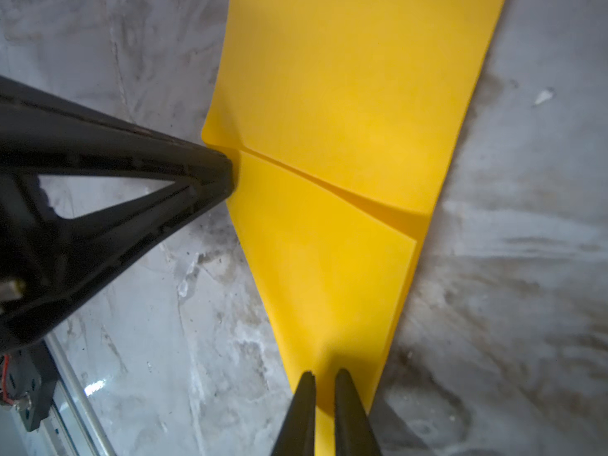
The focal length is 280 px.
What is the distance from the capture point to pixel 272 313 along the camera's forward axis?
0.111 metres

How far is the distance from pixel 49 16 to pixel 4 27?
0.088 m

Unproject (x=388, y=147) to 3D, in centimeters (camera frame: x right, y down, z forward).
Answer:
(2.5, -2.2, 8.1)

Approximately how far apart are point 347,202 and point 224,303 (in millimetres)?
73

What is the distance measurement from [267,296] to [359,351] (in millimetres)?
41

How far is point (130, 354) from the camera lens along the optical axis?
0.173 meters

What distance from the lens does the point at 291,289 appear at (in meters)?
0.104

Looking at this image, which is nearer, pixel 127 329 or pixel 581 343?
pixel 581 343

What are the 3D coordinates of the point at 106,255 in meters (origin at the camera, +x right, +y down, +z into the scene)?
(-0.064, 0.008, 0.097)

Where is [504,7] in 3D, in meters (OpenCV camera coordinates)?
(0.050, -0.051, 0.065)

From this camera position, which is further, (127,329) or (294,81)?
(127,329)

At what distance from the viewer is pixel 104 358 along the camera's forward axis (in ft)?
0.625

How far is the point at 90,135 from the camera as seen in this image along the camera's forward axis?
0.262 feet

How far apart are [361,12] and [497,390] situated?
0.354 feet

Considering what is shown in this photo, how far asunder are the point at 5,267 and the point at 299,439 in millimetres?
89

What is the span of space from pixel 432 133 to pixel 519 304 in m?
0.048

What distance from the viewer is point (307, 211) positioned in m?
0.097

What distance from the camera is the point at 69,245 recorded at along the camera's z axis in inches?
4.04

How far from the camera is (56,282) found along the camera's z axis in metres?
0.091

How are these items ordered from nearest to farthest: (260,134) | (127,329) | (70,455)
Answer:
(260,134), (127,329), (70,455)

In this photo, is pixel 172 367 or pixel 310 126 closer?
pixel 310 126

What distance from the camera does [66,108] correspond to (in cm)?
8.6

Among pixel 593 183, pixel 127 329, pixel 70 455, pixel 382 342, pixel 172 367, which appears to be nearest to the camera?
pixel 593 183
